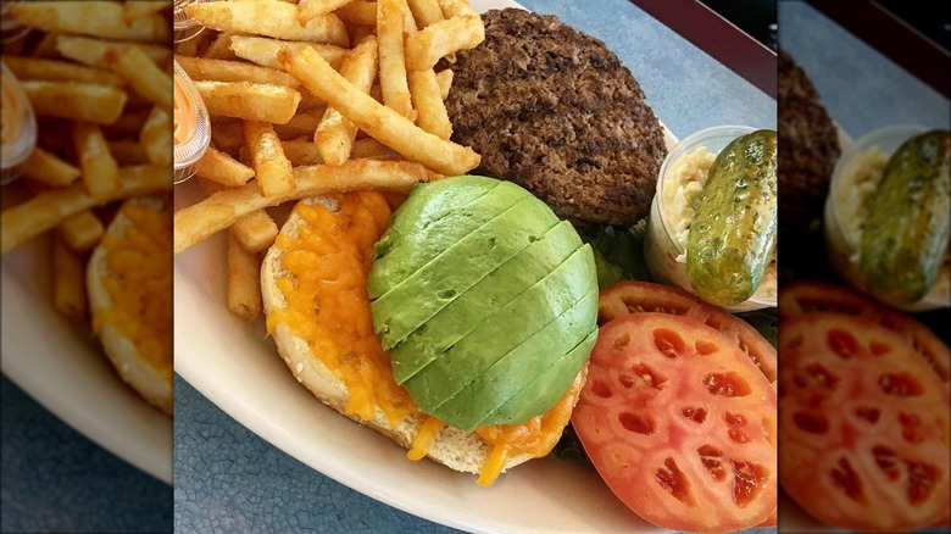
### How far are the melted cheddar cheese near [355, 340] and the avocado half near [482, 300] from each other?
roughly 1.8 in

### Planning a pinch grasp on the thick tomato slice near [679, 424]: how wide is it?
roughly 3.3 in

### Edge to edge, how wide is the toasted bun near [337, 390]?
roughly 3.7 in

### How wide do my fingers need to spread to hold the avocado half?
roughly 2.9 in

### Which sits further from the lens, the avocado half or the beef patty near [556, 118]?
the beef patty

